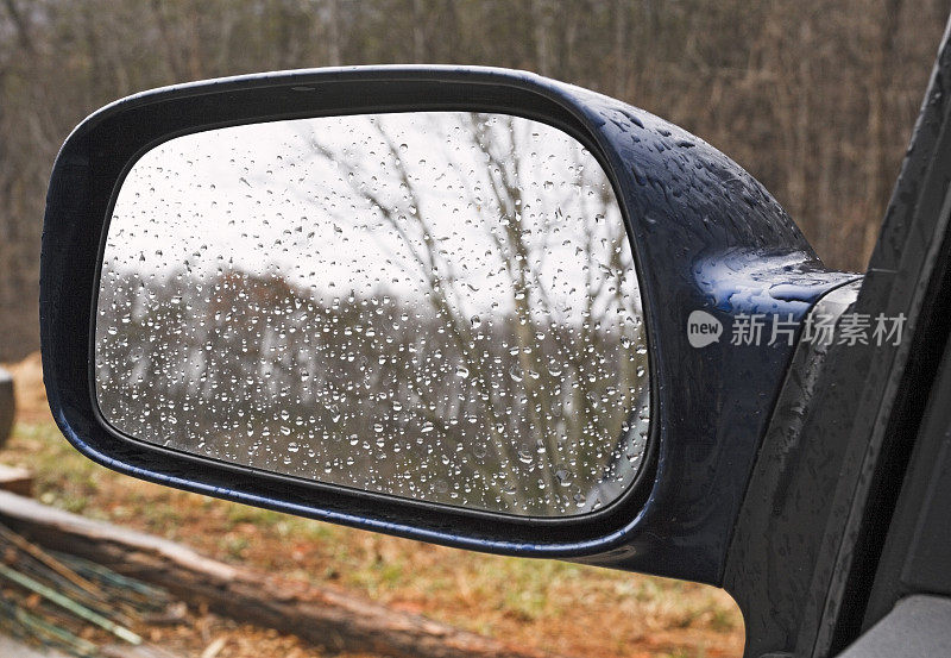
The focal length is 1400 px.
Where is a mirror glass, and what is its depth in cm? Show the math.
Pixel: (379, 307)
Edge pixels: (104, 264), (646, 350)
Span in the image = sqrt((646 - 104)^2 + (350 - 264)^2) = 549 px
True span ≈ 18.8 cm
Distance from the camera = focal length * true span / span in the image = 1400 * 18.8 / 549 = 47.9 cm
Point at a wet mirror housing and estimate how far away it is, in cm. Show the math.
Pixel: (676, 269)
Edge pixels: (46, 227), (789, 358)
Span in the image = sqrt((789 - 46)^2 + (358 - 227)^2) = 754 px
True span ≈ 21.4 cm
Distance from the camera = focal length * true span / span in the image = 1400 * 21.4 / 754 = 39.7 cm
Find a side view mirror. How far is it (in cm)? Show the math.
Pixel: (427, 311)
Edge pixels: (46, 251), (789, 358)
Span in the image = sqrt((789 - 46)^2 + (358 - 251)^2) = 751 px
True span ≈ 25.0 cm
Distance from the camera = focal length * true span / span in the image = 1400 * 25.0 / 751 = 46.6 cm
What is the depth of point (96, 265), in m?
0.517
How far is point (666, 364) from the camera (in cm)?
36.7
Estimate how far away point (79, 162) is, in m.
0.519
